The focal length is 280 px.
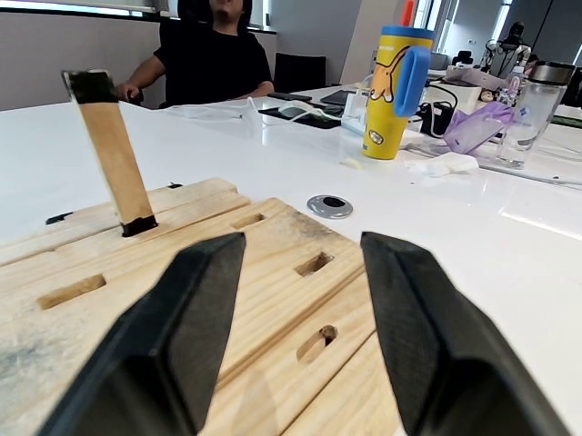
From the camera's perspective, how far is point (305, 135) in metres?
0.620

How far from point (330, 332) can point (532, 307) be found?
18.2 cm

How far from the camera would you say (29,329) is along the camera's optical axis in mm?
153

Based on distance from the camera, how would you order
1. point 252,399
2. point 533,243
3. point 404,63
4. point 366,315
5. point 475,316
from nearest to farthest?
point 475,316 → point 252,399 → point 366,315 → point 533,243 → point 404,63

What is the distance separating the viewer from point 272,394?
135 millimetres

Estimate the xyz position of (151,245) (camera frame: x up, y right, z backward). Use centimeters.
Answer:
(-1.2, -11.6, -22.2)

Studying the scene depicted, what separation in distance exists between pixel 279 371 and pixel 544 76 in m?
0.633

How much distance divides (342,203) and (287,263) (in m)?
0.165

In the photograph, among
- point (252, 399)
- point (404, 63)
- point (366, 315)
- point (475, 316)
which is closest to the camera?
point (475, 316)

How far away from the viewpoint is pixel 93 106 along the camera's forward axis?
170 mm

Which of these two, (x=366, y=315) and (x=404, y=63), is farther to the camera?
(x=404, y=63)

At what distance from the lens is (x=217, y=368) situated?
7.7 centimetres

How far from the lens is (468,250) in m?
0.290

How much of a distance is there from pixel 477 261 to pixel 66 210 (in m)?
0.428

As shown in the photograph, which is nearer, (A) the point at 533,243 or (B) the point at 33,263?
(B) the point at 33,263

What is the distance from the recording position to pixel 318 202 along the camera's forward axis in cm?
34.9

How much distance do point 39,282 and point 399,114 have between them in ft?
1.583

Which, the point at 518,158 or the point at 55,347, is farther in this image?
the point at 518,158

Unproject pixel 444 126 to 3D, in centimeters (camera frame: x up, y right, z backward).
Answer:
(25.7, 36.6, -68.2)

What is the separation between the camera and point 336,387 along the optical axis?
141 mm

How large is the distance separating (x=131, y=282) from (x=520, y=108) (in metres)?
0.661

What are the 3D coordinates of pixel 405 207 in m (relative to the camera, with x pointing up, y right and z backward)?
(0.031, 0.144, -0.363)

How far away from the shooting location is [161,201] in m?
0.285
